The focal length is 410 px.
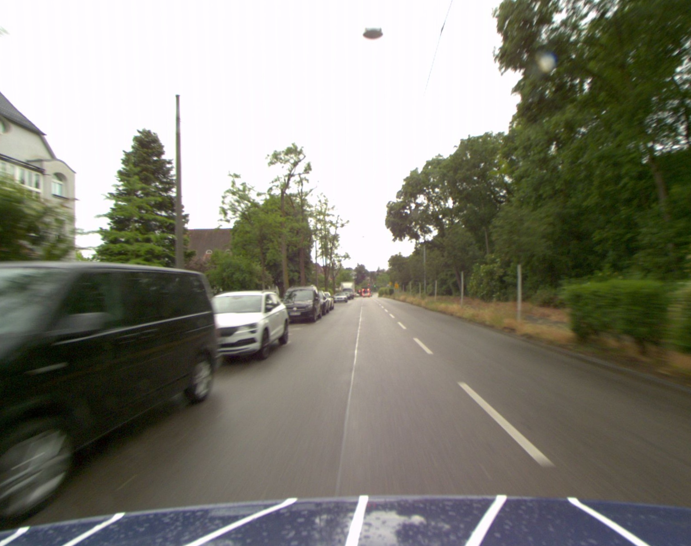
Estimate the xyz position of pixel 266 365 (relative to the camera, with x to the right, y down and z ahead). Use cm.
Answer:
(-174, 211, 920)

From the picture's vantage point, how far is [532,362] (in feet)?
29.0

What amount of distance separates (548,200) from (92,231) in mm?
29136

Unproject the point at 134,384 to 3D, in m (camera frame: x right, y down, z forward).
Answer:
(-2.11, 1.13, 4.19)

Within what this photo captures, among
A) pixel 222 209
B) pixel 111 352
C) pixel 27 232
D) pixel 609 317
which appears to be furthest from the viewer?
pixel 222 209

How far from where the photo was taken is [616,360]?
8.12 metres

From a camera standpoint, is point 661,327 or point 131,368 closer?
point 131,368

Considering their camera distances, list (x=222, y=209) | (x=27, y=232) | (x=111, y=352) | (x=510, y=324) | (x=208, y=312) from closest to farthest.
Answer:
1. (x=111, y=352)
2. (x=208, y=312)
3. (x=27, y=232)
4. (x=510, y=324)
5. (x=222, y=209)

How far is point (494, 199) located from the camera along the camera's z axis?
1848 inches

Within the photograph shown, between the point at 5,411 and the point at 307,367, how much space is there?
626cm

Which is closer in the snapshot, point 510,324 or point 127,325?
point 127,325

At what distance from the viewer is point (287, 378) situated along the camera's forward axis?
25.6 feet

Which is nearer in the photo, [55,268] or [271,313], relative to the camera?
[271,313]

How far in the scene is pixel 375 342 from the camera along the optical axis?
40.3 ft

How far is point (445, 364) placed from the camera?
336 inches

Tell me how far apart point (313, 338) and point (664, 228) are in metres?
14.7

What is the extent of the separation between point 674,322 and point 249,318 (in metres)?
8.18

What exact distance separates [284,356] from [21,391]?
7530 mm

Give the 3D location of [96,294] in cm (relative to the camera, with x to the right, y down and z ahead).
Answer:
(-238, 22, 405)

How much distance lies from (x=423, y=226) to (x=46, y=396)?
46904mm

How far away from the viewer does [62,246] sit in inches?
444

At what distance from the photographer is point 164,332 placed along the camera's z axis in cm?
506

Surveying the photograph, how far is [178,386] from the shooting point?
5209 mm
